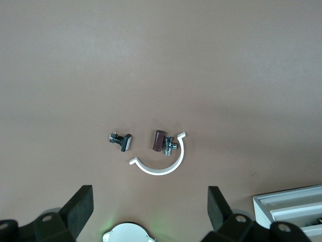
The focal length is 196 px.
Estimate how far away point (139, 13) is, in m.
0.526
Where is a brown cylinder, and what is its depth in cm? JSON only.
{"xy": [159, 140], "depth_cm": 59.0}
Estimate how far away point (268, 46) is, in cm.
53.9
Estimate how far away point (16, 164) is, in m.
0.644
